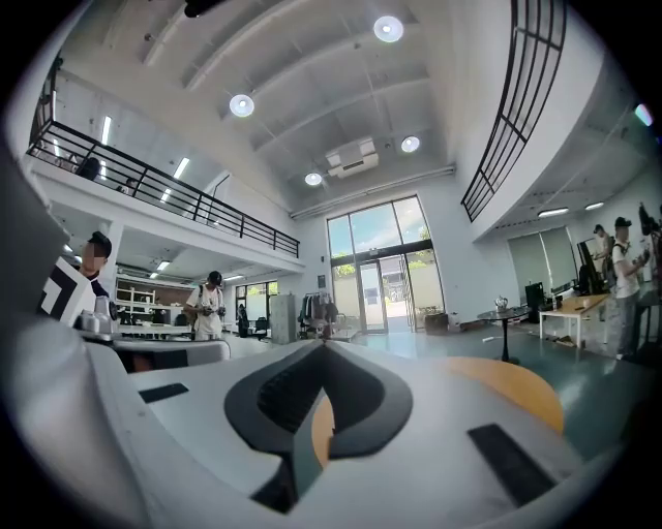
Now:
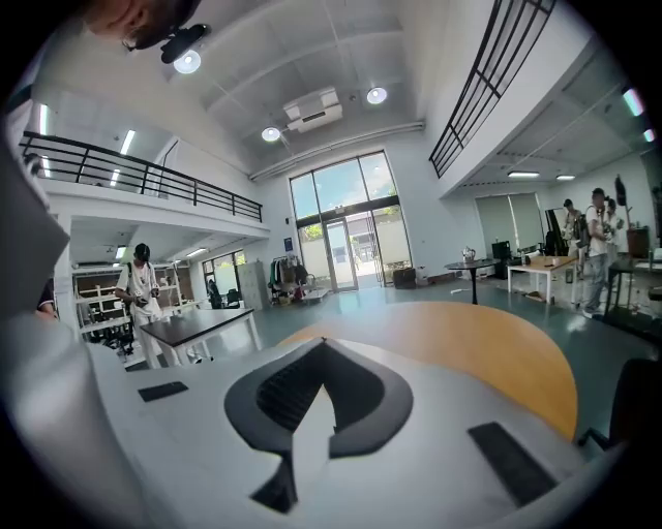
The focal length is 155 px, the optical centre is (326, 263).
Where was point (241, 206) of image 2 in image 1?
[281, 241]
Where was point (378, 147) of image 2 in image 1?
[411, 191]
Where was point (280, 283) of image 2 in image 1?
[310, 319]
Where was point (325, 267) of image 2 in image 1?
[356, 306]
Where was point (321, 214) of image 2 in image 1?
[355, 254]
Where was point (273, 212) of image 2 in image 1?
[310, 249]
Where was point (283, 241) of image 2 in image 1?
[317, 277]
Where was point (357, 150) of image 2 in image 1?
[391, 195]
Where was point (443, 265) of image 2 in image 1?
[476, 314]
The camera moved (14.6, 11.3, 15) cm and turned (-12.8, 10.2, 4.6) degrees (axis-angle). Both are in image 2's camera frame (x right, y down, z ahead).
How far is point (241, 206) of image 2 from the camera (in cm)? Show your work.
Same point in image 1: (281, 241)
Lens distortion: too large to triangulate
Estimated depth ≈ 415.6 cm
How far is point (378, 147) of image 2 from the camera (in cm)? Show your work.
Same point in image 1: (411, 191)
Lens distortion: too large to triangulate
Estimated depth ≈ 385.6 cm
